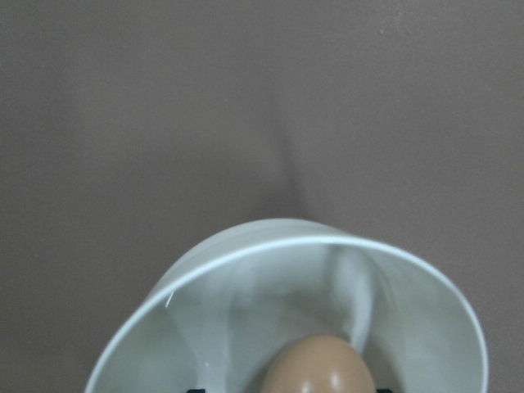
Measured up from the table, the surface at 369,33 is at 0.0 cm.
